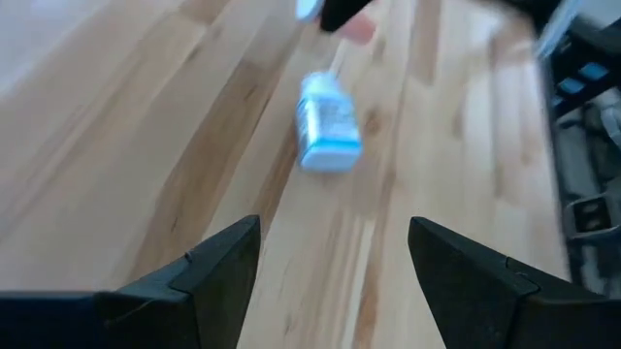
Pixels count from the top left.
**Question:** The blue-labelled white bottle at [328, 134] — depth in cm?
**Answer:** About 26.1 cm

